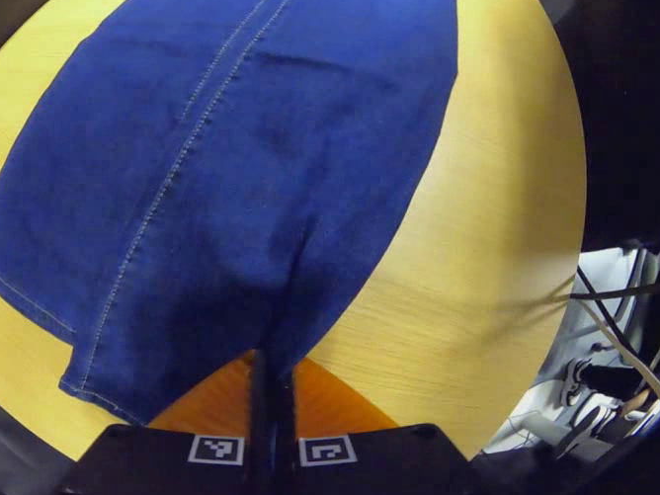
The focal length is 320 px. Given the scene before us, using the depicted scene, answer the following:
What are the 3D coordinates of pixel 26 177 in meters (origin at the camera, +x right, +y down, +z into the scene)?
(-0.210, -0.050, 0.139)

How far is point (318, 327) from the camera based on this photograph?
0.15m

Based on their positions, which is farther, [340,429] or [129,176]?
[129,176]

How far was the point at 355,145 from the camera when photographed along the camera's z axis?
0.536 ft

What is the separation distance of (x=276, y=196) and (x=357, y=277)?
0.06 metres

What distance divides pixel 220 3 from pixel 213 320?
249 mm

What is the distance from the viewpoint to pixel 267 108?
15.8 centimetres

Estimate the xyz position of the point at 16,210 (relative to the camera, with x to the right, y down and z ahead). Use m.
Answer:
(-0.216, -0.022, 0.138)

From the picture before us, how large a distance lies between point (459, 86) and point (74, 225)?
0.898 ft

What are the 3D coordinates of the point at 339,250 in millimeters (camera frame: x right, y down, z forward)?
(5, 2, 161)

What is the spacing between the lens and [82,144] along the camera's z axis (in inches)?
5.72

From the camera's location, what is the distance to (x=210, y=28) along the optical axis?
15.6 centimetres

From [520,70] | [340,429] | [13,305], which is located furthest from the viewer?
[520,70]

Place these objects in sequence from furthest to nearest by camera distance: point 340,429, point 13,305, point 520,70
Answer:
point 520,70 > point 13,305 > point 340,429

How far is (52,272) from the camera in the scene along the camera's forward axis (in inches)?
5.51

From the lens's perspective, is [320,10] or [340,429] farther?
[320,10]

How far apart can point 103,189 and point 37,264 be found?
7.8 cm

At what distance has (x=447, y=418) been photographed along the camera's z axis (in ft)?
0.60

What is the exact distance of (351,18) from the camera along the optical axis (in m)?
0.17

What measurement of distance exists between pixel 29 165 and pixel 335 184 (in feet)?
0.70

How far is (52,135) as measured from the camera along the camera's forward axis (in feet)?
0.46

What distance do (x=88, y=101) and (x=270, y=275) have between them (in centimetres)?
18.2

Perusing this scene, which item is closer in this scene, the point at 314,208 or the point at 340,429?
the point at 340,429
